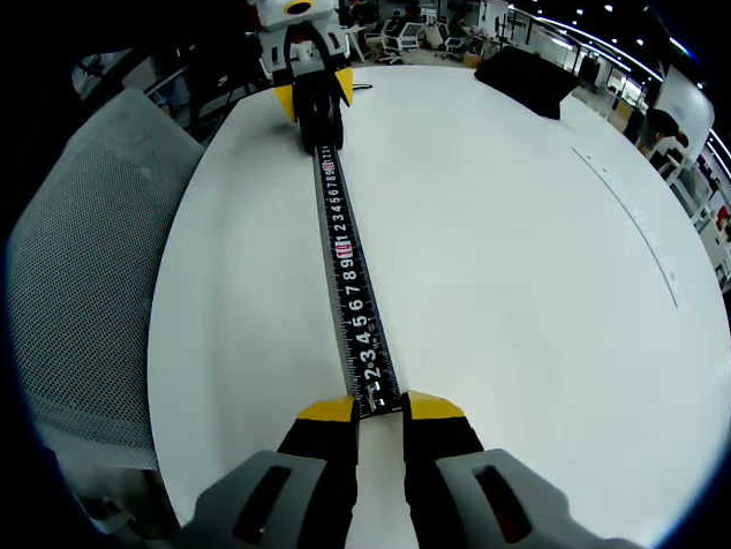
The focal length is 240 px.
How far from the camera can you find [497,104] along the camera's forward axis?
32.1 cm

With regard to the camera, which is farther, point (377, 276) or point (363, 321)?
point (377, 276)

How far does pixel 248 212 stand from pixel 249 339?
12.2 cm

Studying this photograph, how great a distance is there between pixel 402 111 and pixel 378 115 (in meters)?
0.039

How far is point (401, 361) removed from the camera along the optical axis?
0.135m

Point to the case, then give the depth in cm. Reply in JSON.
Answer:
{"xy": [318, 103], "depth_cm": 19.9}

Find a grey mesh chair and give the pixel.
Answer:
[89, 264]

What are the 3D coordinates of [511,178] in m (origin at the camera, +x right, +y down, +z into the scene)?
(0.152, -0.103, 0.210)

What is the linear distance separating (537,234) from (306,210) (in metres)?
0.203

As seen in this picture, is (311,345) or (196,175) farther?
(196,175)

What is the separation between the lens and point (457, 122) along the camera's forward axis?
0.271 m

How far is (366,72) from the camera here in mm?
433

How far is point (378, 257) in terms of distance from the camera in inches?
6.72

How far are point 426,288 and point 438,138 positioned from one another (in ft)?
0.646

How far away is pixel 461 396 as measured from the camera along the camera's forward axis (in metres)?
0.121

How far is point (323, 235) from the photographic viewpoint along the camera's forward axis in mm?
178

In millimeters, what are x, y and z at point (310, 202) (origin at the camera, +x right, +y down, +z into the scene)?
(-48, -63, 204)

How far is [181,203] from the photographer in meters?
0.236
